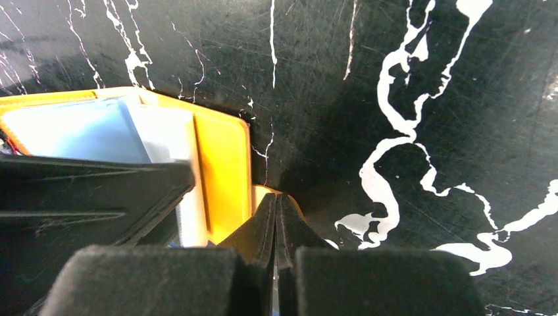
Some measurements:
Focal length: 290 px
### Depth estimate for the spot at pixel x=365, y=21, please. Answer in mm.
84

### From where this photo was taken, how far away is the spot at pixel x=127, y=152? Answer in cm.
15.5

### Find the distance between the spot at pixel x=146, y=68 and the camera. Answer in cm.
14.7

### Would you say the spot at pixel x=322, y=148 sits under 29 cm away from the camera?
Yes.

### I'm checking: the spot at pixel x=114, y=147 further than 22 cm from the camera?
No.

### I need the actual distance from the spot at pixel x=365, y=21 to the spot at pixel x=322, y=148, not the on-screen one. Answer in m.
0.052

